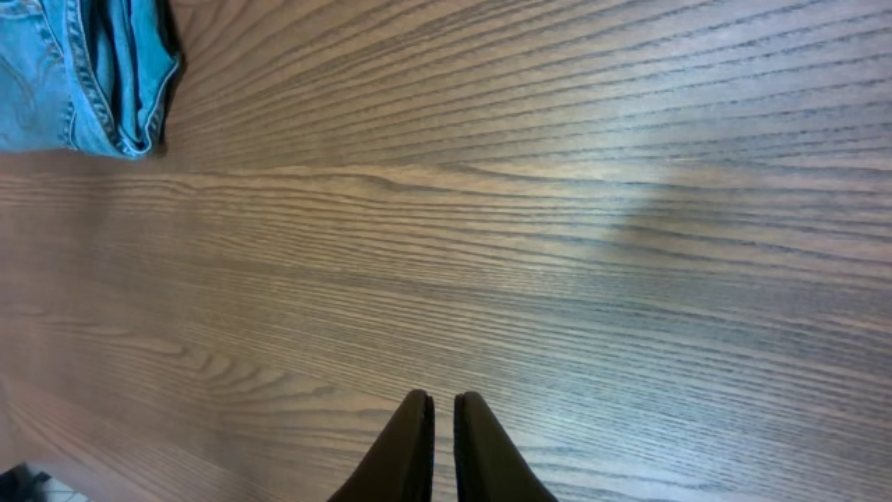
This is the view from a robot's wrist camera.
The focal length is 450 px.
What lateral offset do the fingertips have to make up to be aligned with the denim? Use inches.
For the denim: 11.0 inches to the left.
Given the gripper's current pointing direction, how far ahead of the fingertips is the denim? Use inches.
It's 12.1 inches.
